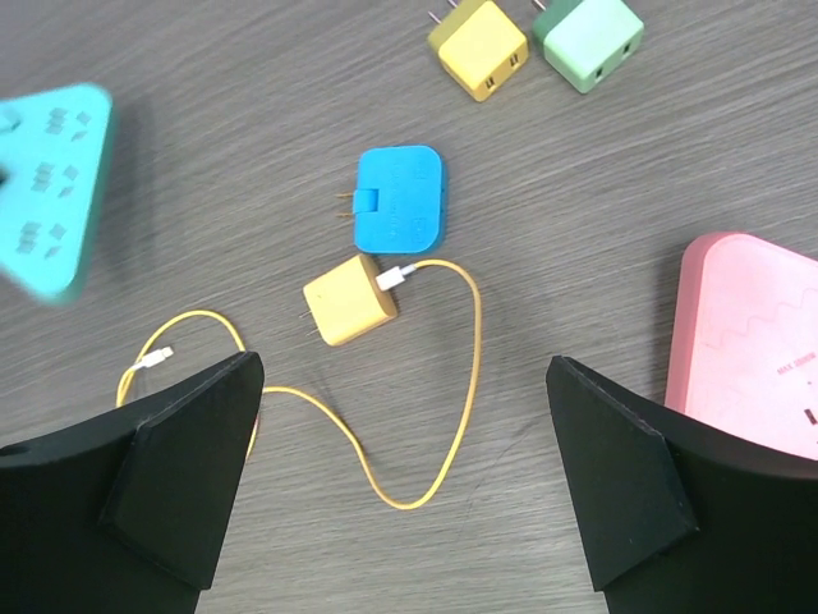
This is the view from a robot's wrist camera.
Q1. need to line the fingers up with the pink square socket block, which way, left or right?
A1. right

Q2. How far sideways must you move the gripper to be aligned with the plug near column 586, row 37? In inches, please.
A2. 3.7 right

